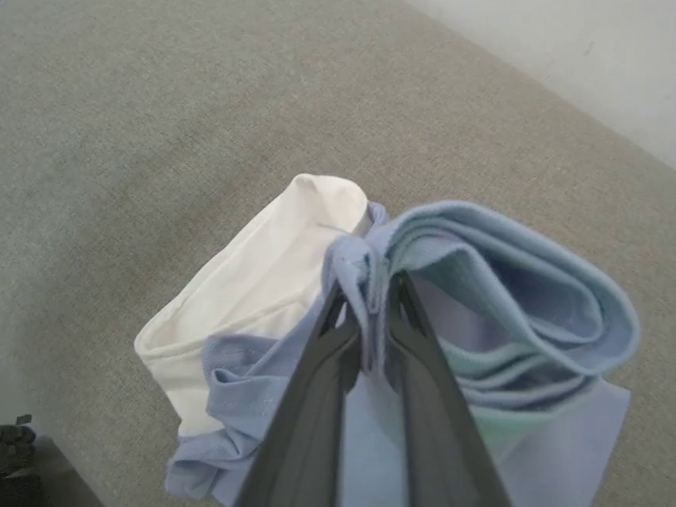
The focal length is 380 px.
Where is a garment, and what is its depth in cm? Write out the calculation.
Pixel: (249, 294)
Edges: (168, 396), (328, 176)
Size in pixels = √((328 − 168)² + (396 − 176)²) = 272 px
Real size ≈ 17.1 cm
Distance from the camera = focal length × real size / size in pixels = 380 × 17.1 / 272 = 23.9 cm
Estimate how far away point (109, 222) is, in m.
0.27
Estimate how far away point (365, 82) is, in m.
0.35
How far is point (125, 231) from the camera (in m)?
0.27
